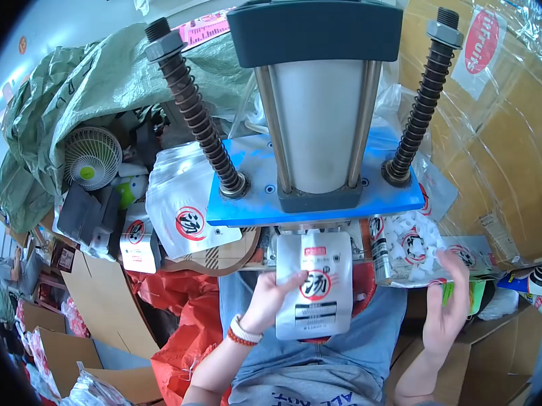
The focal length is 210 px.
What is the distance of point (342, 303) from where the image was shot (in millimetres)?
304

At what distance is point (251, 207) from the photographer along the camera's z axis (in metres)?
0.210

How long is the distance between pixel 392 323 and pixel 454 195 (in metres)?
0.373

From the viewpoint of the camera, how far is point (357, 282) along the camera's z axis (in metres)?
0.620

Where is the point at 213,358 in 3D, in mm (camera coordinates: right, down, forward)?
(-110, 280, 286)

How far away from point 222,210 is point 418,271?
36.8 cm

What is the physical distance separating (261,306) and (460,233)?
0.347m

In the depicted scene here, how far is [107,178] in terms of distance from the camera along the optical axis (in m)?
0.455

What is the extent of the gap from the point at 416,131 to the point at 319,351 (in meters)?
0.525

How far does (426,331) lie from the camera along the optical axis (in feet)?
0.496

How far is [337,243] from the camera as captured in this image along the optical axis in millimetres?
327

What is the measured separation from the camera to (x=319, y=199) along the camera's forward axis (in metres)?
0.179

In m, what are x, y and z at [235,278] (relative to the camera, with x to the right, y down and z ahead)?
(-0.093, 0.192, 0.499)

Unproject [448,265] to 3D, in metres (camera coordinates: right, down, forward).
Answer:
(0.184, 0.068, 0.151)

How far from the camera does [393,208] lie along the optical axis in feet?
0.593

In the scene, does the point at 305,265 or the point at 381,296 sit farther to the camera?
the point at 381,296

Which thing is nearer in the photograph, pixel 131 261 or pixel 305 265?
pixel 305 265

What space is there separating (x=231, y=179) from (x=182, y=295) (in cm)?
101.1

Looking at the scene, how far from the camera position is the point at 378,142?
0.697ft

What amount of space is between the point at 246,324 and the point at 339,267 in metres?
0.176
